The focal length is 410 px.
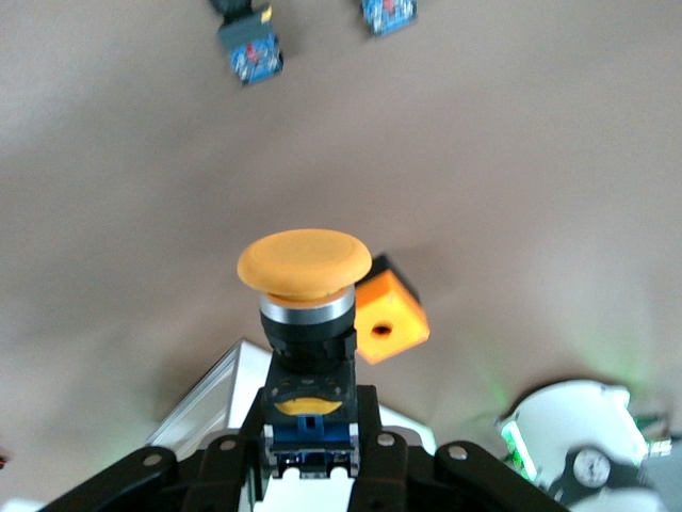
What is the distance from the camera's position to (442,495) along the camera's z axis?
0.103 meters

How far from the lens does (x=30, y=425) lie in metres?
0.609

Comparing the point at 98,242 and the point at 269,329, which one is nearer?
the point at 269,329

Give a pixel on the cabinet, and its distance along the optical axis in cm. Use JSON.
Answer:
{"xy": [220, 388], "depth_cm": 49.7}

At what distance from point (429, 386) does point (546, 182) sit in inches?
13.10

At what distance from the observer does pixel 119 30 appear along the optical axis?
0.978 ft

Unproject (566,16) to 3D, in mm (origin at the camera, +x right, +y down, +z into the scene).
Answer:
(166, -180, 305)

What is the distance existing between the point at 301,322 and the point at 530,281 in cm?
41.8

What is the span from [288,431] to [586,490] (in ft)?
1.748

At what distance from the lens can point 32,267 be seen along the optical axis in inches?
16.82

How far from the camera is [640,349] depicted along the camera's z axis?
557 mm

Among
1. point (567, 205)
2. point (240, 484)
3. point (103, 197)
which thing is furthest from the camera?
point (567, 205)

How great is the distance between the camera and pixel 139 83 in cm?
32.2

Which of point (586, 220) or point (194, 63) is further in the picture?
point (586, 220)

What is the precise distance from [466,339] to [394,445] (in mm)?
444

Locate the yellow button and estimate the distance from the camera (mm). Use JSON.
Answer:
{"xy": [306, 267], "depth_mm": 118}

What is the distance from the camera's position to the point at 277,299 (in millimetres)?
121

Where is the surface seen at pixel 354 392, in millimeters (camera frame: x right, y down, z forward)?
(3, 41, 125)

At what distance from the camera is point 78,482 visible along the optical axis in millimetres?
733
